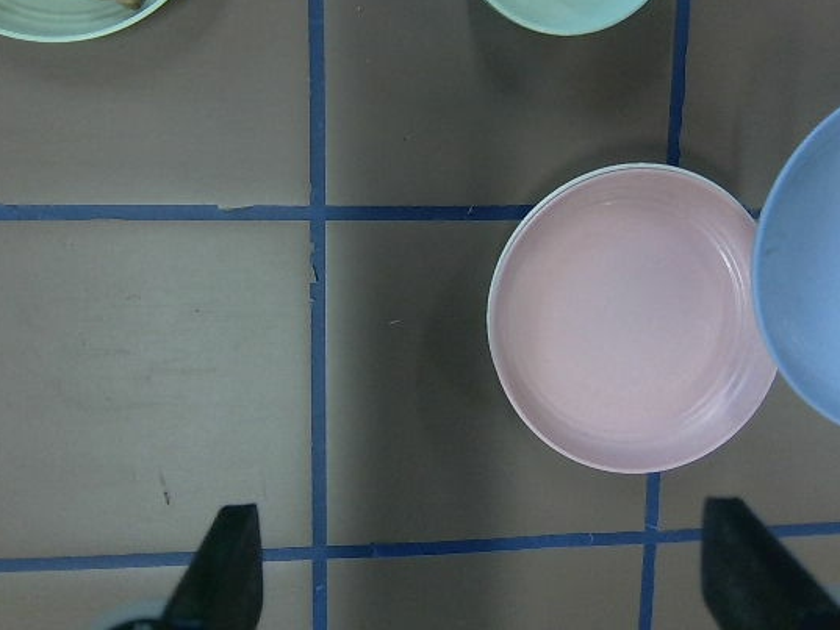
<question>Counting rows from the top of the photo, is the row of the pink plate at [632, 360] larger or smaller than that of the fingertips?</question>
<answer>The row number is smaller for the pink plate at [632, 360].</answer>
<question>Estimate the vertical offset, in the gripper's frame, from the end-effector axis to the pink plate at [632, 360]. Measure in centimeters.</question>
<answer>Move the gripper 5.2 cm down.</answer>
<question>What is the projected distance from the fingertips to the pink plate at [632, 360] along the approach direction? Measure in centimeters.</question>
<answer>That'd be 34.7 cm.</answer>
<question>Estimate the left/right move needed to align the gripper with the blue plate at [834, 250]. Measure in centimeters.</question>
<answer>Should be 25.2 cm right.</answer>
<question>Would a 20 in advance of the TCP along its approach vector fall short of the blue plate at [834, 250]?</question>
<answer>Nope.</answer>
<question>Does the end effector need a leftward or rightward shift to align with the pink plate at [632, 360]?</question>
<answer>It's right for the pink plate at [632, 360].</answer>
